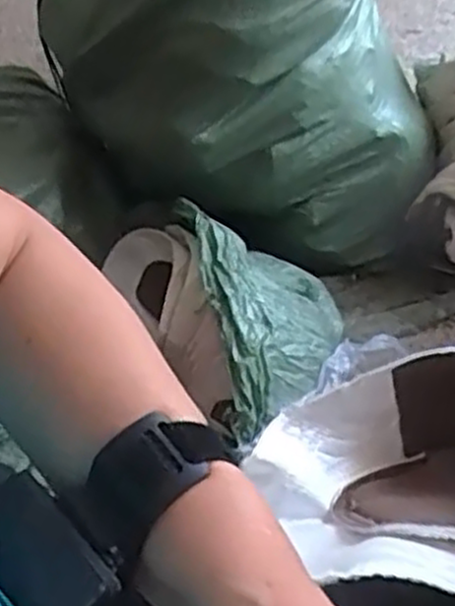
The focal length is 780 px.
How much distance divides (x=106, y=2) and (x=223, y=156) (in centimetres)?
22.5

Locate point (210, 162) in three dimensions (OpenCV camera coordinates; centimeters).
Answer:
(-2.1, -17.0, 92.3)

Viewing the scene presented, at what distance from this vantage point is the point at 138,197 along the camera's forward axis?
3.380 feet

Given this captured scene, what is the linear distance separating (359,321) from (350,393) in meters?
0.57

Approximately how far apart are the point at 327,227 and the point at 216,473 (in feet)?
2.44

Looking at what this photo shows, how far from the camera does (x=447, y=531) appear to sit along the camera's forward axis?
15.73 inches

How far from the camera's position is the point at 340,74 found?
94.0cm

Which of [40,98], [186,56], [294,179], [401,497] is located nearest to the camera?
[401,497]

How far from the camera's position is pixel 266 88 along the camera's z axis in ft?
2.95

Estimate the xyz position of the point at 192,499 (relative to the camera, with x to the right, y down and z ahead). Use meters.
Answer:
(-0.013, 0.071, 0.293)

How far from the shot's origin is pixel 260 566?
0.28 metres

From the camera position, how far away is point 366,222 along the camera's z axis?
1.03 meters

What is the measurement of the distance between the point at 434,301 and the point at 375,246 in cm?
10.7

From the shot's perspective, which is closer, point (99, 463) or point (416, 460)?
point (99, 463)

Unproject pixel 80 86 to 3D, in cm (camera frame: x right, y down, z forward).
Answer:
(-18.1, -26.7, 93.1)

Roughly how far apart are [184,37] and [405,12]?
93.1 centimetres

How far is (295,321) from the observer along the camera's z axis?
0.90 m

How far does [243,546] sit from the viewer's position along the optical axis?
0.28m

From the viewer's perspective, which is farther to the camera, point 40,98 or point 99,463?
point 40,98

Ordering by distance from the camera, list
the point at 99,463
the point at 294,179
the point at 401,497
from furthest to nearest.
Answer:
1. the point at 294,179
2. the point at 401,497
3. the point at 99,463

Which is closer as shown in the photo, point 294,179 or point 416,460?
point 416,460

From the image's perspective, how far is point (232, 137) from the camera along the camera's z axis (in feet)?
3.03

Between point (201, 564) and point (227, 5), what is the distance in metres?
0.67
